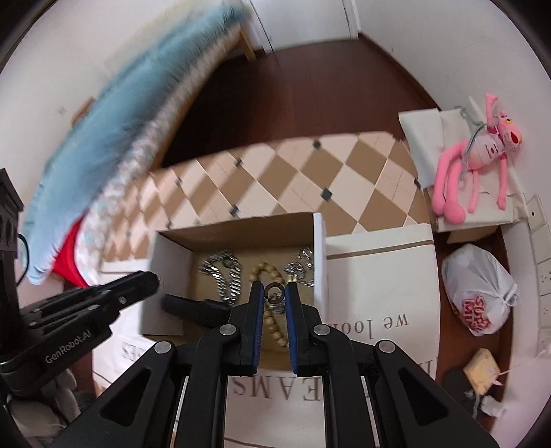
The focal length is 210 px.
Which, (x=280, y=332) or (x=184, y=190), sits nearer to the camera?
(x=280, y=332)

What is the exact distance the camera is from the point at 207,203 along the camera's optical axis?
30.2cm

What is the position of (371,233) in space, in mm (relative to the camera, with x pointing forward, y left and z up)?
(212, -105, 0)

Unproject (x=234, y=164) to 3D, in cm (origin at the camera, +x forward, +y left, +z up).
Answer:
(31.4, 6.1, 10.7)

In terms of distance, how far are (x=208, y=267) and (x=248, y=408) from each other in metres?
0.18

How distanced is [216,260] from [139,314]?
115mm

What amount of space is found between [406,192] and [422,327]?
0.500 ft

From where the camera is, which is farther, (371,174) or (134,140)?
(134,140)

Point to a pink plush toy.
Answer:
[471,161]

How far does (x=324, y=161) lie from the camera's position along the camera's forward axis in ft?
0.87

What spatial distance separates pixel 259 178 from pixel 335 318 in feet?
0.67

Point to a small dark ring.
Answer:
(273,291)

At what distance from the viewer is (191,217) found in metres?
0.30

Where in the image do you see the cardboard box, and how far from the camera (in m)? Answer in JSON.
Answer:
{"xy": [173, 255], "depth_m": 0.236}

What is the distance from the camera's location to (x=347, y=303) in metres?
0.19

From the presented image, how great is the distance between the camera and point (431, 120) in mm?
474

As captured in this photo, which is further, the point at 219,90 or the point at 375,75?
the point at 219,90

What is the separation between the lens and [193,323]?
0.765ft

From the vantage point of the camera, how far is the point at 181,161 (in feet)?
3.73

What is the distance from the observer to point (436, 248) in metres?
0.55
